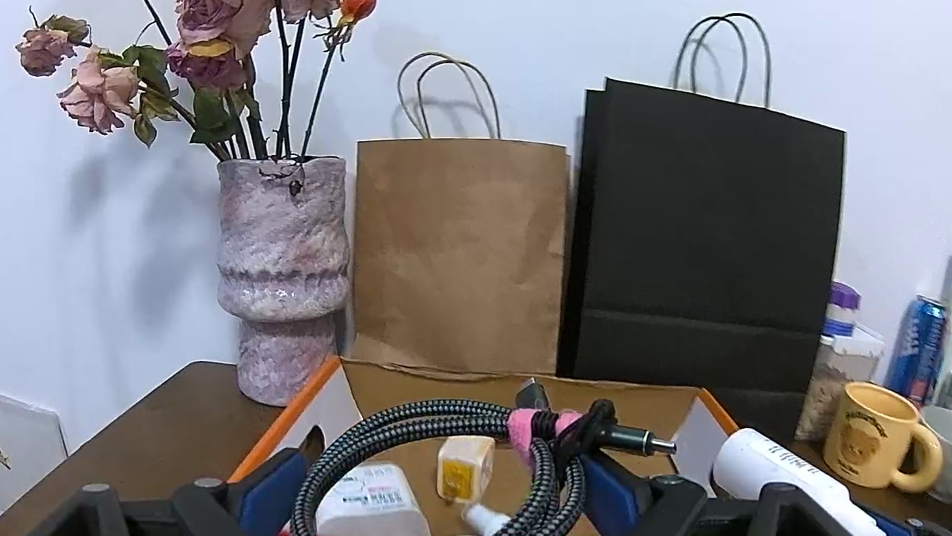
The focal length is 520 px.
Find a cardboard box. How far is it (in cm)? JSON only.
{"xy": [345, 391], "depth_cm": 43.8}
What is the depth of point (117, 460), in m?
0.370
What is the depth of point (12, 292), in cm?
63.6
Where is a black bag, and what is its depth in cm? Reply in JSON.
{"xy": [702, 251], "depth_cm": 40.3}
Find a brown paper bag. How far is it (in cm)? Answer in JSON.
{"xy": [460, 223], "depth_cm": 47.1}
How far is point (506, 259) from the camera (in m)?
0.469
